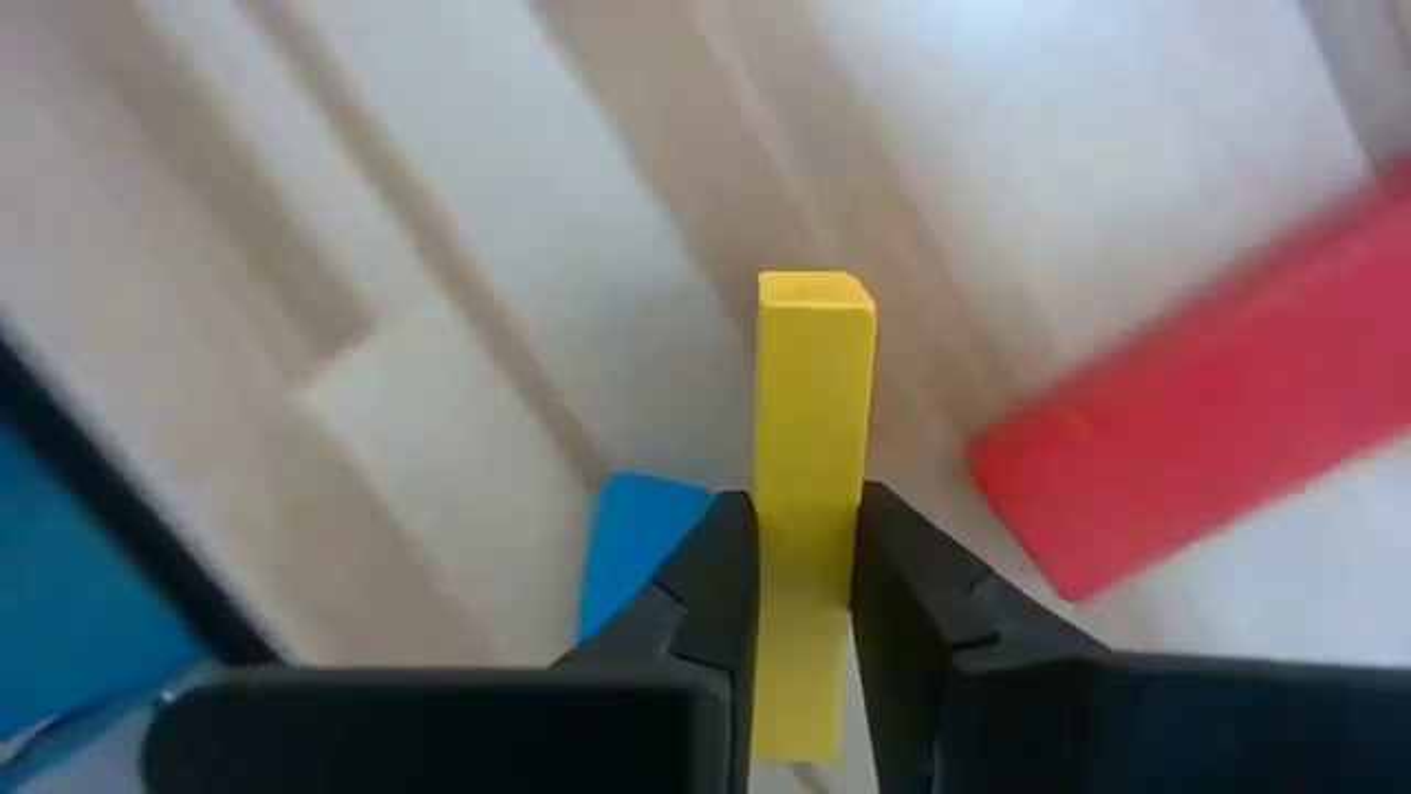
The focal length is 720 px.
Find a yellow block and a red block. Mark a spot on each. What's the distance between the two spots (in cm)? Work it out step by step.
Yellow block: at (816, 345), depth: about 8.9 cm
Red block: at (1251, 393), depth: about 9.6 cm
Offset across the image: about 6.0 cm
Depth offset = 9.6 - 8.9 = 0.7 cm
Total distance = sqrt(offset across the image^2 + depth offset^2) = sqrt(6.0^2 + 0.7^2) = 6.0 cm
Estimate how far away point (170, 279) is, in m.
0.144
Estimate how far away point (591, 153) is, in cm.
11.7
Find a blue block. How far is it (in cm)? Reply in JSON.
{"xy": [653, 508], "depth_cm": 13.4}
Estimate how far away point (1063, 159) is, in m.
0.103
